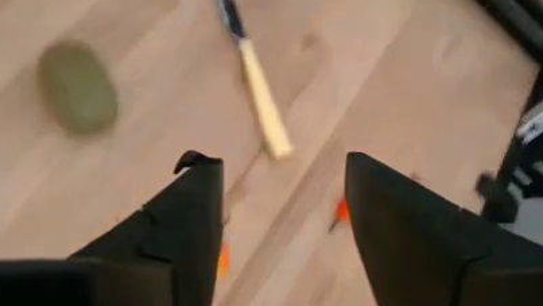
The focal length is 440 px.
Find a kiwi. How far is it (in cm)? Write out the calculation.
Position in the image: (77, 86)
Endpoints: (57, 45), (97, 134)
Span in the image = √((97 − 57)² + (134 − 45)²) = 98 px
Actual span ≈ 6.9 cm
Depth = focal length × actual span / span in the image = 440 × 6.9 / 98 = 31.0 cm
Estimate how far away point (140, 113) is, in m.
0.356
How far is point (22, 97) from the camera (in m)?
0.326
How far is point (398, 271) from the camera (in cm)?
7.7
